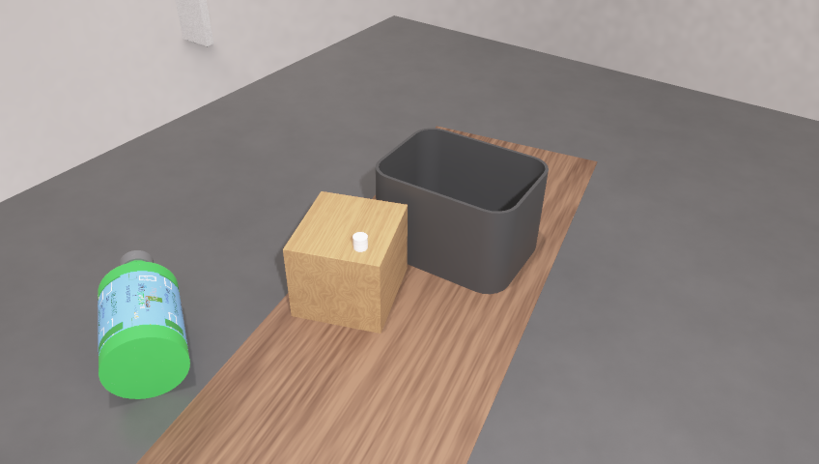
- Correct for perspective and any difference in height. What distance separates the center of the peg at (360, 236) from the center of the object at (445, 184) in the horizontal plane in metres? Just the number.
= 0.14
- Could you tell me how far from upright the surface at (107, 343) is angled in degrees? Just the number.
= 48
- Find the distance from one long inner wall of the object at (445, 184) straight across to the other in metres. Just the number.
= 0.11
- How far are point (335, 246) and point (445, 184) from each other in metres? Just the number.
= 0.21
